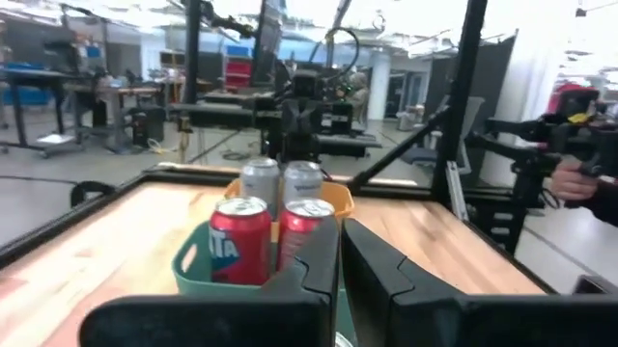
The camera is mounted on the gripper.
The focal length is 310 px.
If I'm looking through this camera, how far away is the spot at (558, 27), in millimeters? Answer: 2937 millimeters
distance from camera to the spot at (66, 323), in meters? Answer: 0.314 meters
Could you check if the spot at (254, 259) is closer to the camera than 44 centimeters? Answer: Yes
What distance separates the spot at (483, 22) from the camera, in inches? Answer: 27.4 inches
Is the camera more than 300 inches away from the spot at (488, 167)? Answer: No
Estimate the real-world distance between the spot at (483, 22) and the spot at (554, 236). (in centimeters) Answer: 299.1 centimeters
